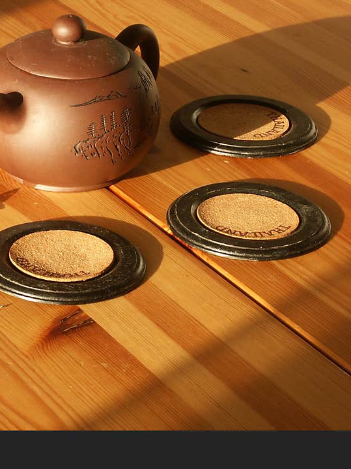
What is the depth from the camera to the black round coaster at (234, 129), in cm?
135.2
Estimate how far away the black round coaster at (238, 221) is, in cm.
124.9
